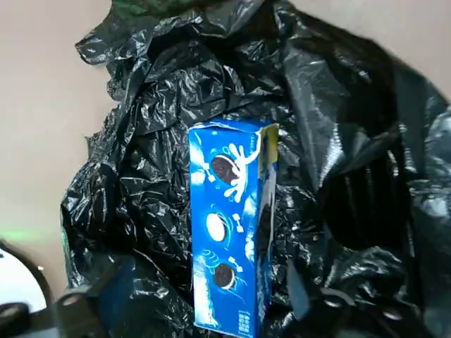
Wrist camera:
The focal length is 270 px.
From the end effector fingertips to the blue box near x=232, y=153 it is three inches.
